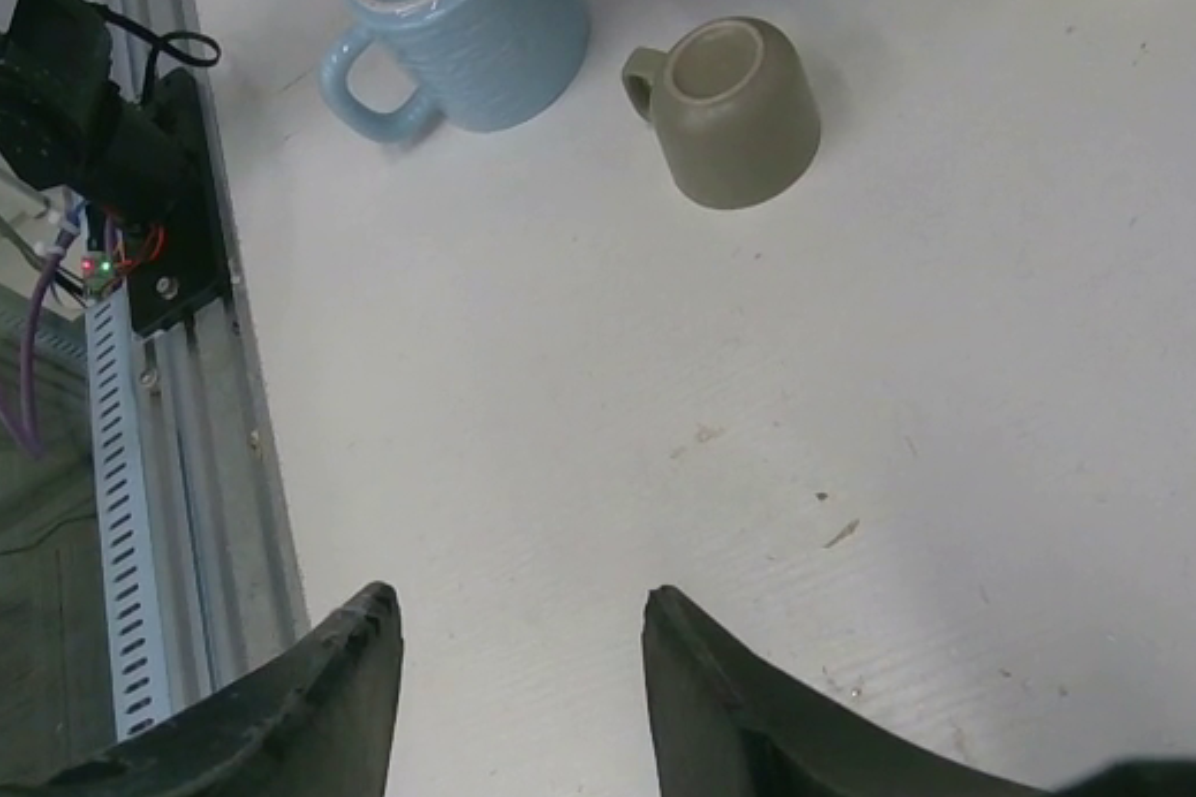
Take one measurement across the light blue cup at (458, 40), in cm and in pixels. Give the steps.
Actual size ~ 12.2 cm
Opposite edges: (337, 40), (586, 40)
Size in the image = 586 - 337 = 249 px
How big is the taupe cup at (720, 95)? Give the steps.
Actual size ~ 7.3 cm
Opposite edges: (696, 30), (759, 201)
Size in the image = sqrt((759 - 696)**2 + (201 - 30)**2) = 182 px
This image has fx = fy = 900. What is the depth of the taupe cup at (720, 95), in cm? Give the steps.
Depth = focal length * actual size / size in the image = 900 * 7.3 / 182 = 36.1 cm
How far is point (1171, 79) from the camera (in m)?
0.326
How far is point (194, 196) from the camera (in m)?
0.550
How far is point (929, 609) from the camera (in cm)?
30.7
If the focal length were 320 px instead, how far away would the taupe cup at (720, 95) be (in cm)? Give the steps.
Depth = focal length * actual size / size in the image = 320 * 7.3 / 182 = 12.8 cm
